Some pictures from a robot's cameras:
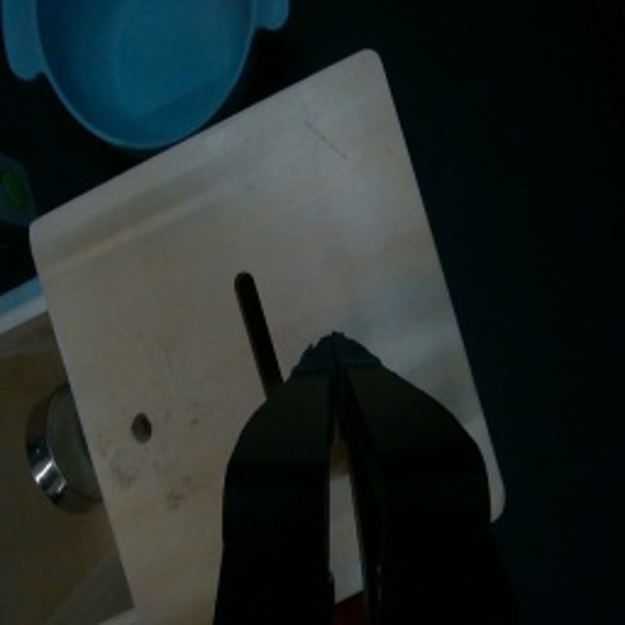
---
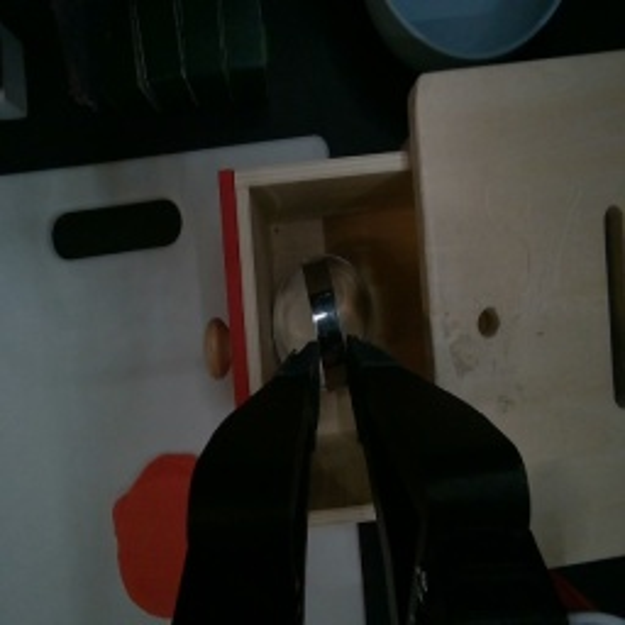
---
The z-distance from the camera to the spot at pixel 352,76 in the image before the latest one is 14.0 centimeters.
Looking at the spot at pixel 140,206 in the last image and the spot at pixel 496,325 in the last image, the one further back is the spot at pixel 140,206 in the last image.
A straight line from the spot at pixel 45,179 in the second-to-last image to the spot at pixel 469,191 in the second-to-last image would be 29.7 centimeters long.
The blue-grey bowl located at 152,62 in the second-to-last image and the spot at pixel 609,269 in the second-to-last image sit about 33.4 centimeters from each other.
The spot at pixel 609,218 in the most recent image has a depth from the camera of 14.8 centimeters.
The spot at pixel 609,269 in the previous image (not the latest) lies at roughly 26.2 centimeters from the camera.
